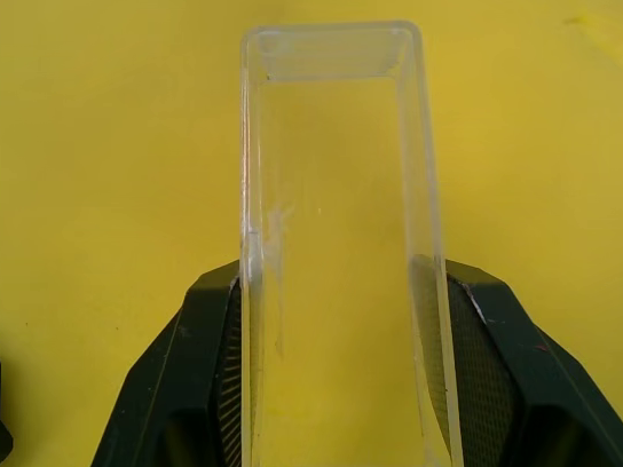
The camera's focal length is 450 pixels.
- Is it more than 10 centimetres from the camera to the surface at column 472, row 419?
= no
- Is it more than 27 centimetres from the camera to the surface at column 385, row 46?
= no
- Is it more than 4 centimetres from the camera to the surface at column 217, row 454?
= yes
